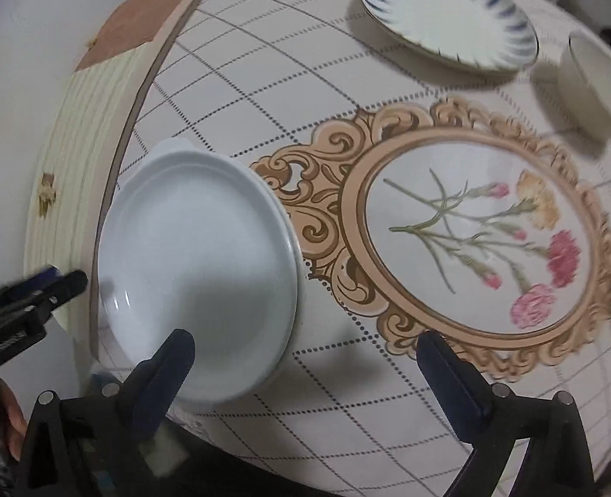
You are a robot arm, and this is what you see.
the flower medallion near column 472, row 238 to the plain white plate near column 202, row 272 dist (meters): 0.204
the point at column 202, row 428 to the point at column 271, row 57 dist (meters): 0.380
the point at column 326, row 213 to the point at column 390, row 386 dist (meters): 0.142
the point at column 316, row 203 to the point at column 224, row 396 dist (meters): 0.158
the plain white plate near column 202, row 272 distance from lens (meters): 0.193
